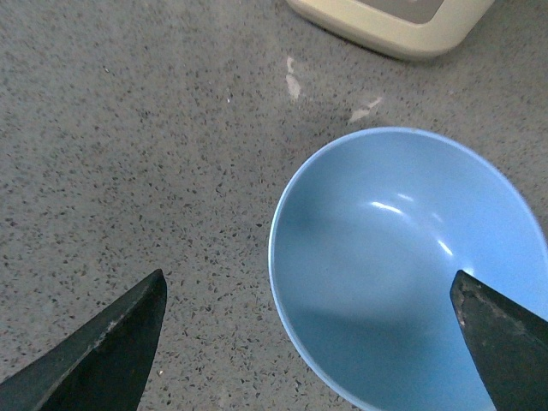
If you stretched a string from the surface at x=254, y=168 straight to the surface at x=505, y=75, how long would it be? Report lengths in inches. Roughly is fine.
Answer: Roughly 9 inches
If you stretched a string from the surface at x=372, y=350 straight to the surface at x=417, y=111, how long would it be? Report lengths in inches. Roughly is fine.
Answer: Roughly 7 inches
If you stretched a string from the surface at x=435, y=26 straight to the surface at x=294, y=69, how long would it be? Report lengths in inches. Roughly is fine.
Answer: Roughly 4 inches
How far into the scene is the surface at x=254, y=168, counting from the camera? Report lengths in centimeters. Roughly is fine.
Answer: Roughly 22 centimeters
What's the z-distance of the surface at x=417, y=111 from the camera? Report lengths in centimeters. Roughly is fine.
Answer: Roughly 25 centimeters
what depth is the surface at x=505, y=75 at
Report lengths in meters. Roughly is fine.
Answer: Roughly 0.27 meters
